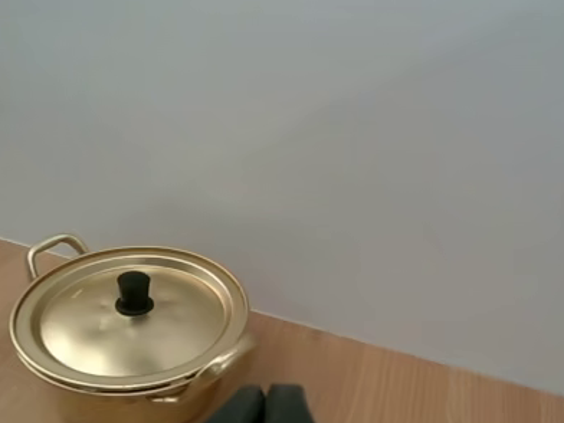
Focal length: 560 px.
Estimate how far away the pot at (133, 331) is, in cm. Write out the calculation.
Actual size ≈ 16.9 cm
Edge pixels: (11, 325), (247, 357)
Size in pixels = sqrt((247 - 11)^2 + (357 - 325)^2) = 238 px
Distance from the camera = focal length * actual size / size in pixels = 560 * 16.9 / 238 = 39.8 cm
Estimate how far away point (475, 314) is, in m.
0.487
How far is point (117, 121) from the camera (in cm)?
48.9
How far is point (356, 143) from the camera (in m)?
0.440
